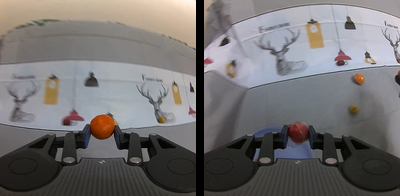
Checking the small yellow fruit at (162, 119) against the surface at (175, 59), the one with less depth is the small yellow fruit at (162, 119).
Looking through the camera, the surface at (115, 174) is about 4.5 cm away.
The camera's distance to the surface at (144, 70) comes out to 50.1 cm.
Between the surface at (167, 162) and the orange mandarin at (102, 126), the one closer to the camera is the surface at (167, 162).
